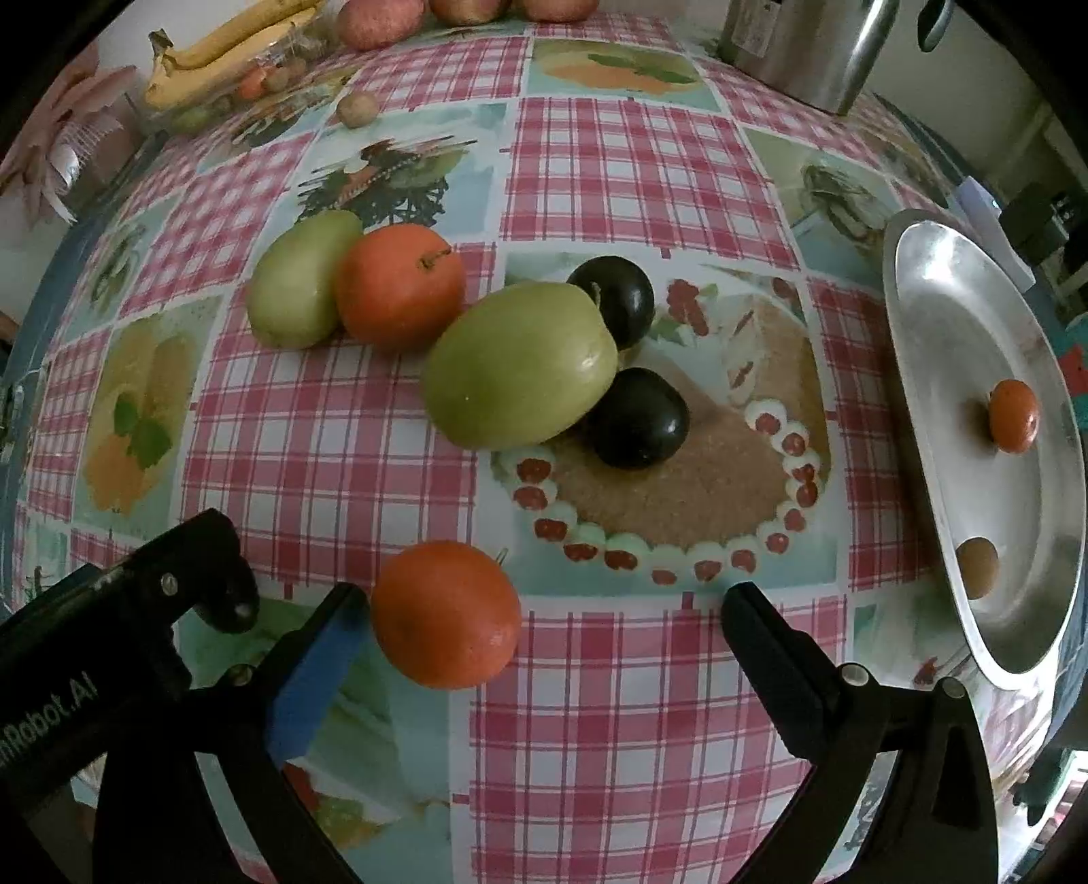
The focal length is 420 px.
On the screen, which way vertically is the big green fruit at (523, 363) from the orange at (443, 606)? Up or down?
Up
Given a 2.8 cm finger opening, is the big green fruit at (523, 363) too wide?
Yes
